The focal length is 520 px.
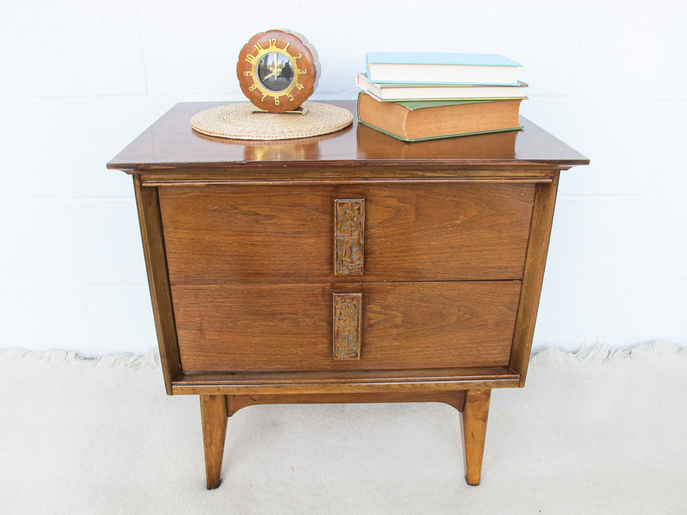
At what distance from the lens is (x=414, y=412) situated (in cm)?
124

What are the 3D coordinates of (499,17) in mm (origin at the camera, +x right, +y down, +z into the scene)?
(340, -523, 1125)

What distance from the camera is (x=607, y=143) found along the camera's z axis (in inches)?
48.9

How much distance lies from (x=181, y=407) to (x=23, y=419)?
355 millimetres

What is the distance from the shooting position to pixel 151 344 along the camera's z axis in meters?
1.42

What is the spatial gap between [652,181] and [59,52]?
1.42 m

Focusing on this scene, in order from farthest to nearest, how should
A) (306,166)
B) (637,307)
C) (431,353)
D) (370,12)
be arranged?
(637,307), (370,12), (431,353), (306,166)

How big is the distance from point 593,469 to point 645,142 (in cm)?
77

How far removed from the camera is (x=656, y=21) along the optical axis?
3.75ft

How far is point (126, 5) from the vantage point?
1.10 meters

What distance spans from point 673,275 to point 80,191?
1545 mm

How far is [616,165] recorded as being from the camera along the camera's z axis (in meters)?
1.26

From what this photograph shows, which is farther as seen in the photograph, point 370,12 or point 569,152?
point 370,12

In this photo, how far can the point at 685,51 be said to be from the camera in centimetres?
117

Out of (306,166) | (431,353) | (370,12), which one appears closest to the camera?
(306,166)

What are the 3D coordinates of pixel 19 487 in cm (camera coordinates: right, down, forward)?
(-65, 46, 103)

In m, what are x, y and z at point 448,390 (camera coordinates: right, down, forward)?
(0.20, 0.26, 1.00)

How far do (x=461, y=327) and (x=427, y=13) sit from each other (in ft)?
2.26

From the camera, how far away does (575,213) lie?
1.31 metres

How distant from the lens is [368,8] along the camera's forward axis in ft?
3.64

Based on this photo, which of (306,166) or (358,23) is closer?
(306,166)

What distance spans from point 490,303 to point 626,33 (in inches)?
29.6

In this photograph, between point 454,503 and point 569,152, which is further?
point 454,503
